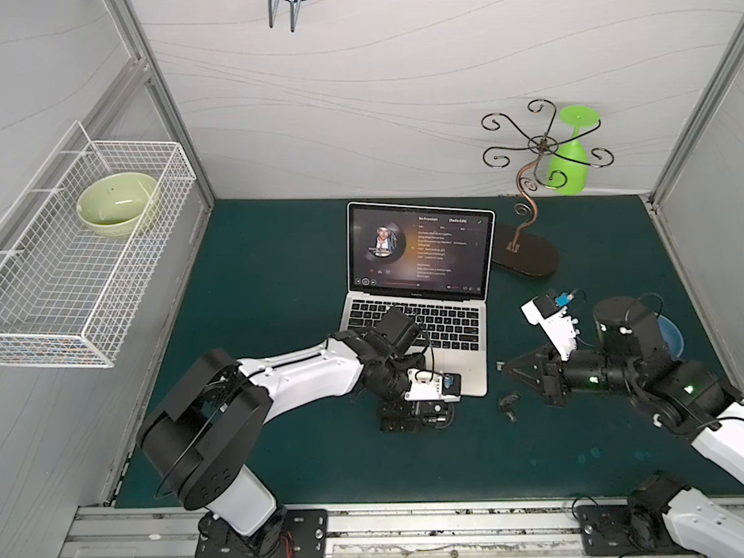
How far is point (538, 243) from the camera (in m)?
1.123
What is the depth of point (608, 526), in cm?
75.8
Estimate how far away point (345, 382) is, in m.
0.614
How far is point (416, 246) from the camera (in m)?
0.999
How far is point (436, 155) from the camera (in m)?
1.154
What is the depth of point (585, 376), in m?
0.621
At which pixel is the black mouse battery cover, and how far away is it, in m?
(506, 402), 0.895 m
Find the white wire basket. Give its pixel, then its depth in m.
(103, 215), 0.720 m
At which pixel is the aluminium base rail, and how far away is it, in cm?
(531, 536), 76.6 cm
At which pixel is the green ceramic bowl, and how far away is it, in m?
(113, 204), 0.749 m
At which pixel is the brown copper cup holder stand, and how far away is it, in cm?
(538, 153), 88.4 cm
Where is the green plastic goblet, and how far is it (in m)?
(570, 161), 0.858 m
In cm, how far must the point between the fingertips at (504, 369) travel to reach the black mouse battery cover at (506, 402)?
21.5
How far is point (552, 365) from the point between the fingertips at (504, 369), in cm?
11.0
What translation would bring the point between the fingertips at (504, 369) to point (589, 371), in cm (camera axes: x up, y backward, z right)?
2.4, 9.6, 9.4
